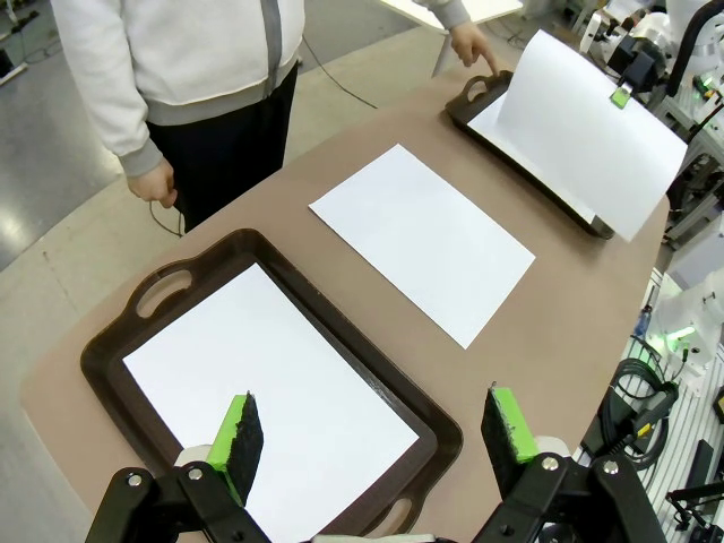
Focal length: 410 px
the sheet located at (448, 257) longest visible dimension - 0.30 m.
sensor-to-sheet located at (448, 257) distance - 0.58 m.
